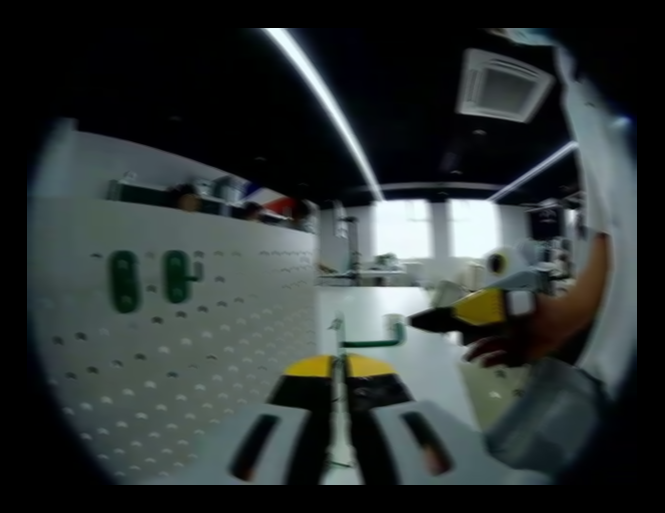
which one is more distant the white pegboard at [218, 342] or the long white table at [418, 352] The long white table.
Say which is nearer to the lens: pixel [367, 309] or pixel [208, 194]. Pixel [367, 309].
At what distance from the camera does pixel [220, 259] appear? 18.1 centimetres.
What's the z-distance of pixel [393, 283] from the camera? 371.6 centimetres.
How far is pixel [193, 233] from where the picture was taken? 14.8 centimetres.
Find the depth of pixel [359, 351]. 64.0 centimetres.
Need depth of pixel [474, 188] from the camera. 419.2 centimetres.
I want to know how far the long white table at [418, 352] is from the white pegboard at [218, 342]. 61.9 centimetres.
